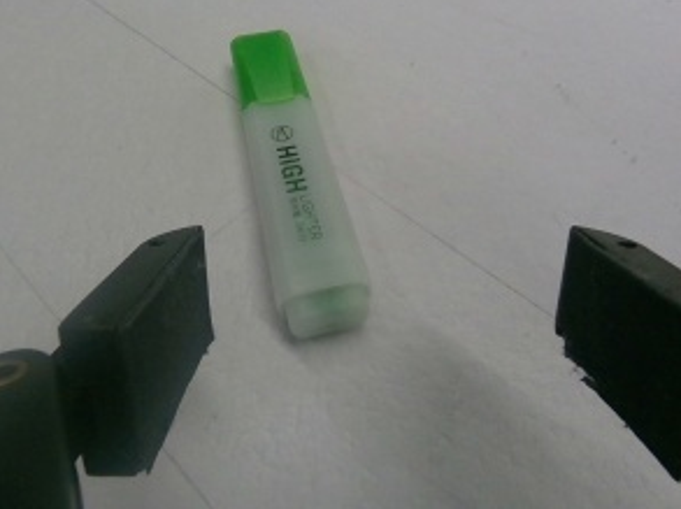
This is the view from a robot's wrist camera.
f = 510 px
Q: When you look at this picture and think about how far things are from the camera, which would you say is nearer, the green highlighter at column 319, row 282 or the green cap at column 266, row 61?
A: green highlighter
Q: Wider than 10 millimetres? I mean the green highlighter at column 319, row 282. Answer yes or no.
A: Yes
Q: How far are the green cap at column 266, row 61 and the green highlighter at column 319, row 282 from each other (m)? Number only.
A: 0.093
